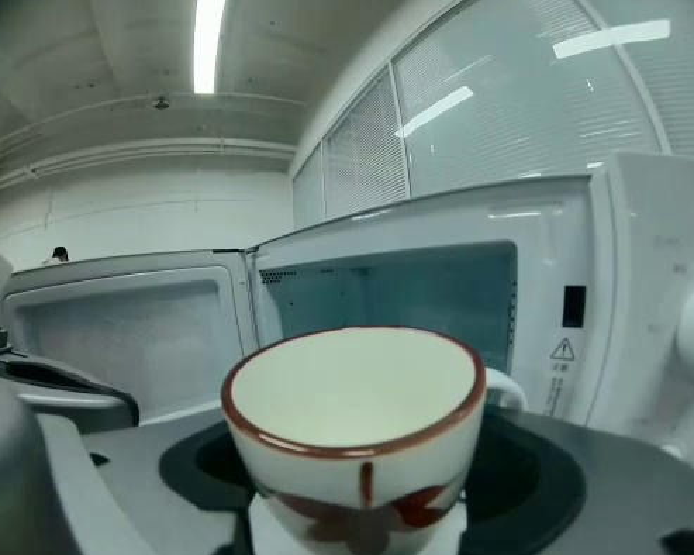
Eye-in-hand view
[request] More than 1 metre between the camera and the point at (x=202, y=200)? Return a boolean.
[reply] True
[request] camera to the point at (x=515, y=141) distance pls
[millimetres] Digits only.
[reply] 596
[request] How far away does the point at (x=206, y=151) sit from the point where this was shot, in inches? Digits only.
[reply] 90.1
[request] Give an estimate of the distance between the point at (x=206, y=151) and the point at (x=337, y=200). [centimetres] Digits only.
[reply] 200.6
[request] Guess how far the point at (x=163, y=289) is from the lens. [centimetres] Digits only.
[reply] 20.8
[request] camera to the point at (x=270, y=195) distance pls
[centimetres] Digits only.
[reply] 293.7
